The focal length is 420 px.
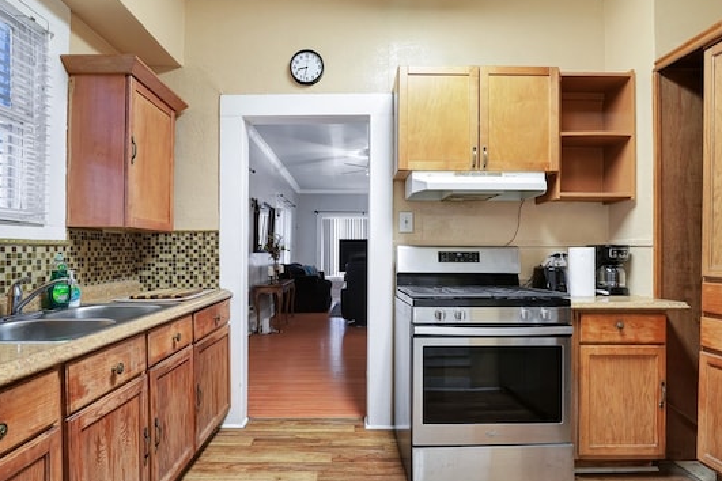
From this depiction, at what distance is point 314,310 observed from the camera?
24.6 ft

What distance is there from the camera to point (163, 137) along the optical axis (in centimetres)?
232

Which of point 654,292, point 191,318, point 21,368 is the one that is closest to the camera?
point 21,368

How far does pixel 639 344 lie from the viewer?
2088 millimetres

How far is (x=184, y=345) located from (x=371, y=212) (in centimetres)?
132

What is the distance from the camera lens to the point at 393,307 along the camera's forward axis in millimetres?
2573

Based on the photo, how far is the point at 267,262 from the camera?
677 cm

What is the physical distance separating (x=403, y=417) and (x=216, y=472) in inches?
38.1

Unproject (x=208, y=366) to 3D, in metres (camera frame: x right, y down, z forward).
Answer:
(-0.81, 0.66, 2.14)

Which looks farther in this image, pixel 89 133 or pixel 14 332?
pixel 89 133

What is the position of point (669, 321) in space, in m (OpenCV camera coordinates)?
(1.56, 0.41, 2.24)

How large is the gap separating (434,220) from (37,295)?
205 centimetres

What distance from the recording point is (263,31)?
260 centimetres

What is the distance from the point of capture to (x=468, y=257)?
257cm

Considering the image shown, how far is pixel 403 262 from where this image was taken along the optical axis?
254 cm

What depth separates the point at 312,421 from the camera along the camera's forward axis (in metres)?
2.61

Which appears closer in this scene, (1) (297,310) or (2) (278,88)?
(2) (278,88)

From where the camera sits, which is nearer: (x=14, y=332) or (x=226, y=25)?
(x=14, y=332)

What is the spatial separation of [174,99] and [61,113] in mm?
621

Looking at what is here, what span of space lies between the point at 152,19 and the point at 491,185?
200 cm

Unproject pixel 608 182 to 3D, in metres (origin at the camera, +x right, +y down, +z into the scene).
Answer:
(1.46, -0.34, 2.60)

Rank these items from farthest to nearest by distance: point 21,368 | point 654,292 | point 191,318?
point 654,292
point 191,318
point 21,368

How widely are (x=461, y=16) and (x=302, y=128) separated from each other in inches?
112
